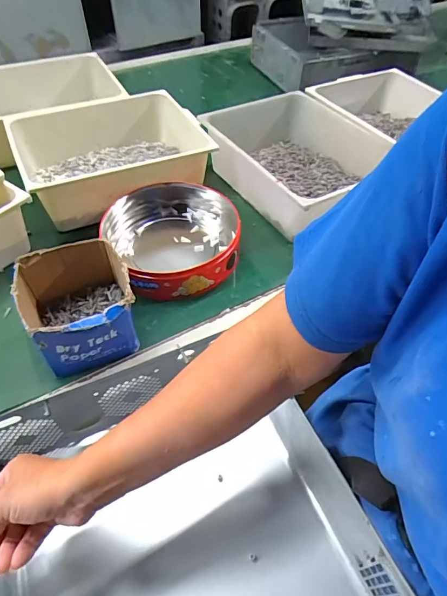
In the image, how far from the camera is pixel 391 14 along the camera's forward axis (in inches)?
43.90

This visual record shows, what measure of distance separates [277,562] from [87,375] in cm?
32.9

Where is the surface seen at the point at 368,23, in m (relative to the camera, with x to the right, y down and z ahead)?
(0.409, -0.776, 1.100)

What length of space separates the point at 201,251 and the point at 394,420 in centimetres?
54.4

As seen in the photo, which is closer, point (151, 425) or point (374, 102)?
point (151, 425)

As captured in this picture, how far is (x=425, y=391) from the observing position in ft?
0.664

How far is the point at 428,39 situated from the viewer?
1146 millimetres

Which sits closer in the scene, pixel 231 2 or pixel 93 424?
pixel 93 424

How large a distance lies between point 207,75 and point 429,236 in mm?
1262

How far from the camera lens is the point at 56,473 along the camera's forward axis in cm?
30.3

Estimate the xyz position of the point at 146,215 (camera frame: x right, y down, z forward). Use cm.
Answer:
(-15.4, -16.4, 76.9)

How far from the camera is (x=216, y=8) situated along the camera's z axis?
55.41 inches

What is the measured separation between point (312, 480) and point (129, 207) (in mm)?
566

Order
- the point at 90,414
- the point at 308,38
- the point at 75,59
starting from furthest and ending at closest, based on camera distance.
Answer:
the point at 308,38 > the point at 75,59 > the point at 90,414

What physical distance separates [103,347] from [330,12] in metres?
1.195

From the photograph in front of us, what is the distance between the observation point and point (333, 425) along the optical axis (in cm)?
40.1

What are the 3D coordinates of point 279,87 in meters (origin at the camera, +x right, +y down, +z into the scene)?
(0.184, -0.687, 1.265)

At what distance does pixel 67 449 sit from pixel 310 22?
1217 mm

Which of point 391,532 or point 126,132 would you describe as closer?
point 391,532

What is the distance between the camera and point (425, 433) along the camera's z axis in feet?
0.652

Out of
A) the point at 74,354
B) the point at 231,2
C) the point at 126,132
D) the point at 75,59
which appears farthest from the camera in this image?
the point at 231,2

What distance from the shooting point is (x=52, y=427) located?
17.27 inches

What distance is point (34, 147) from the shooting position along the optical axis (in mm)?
875
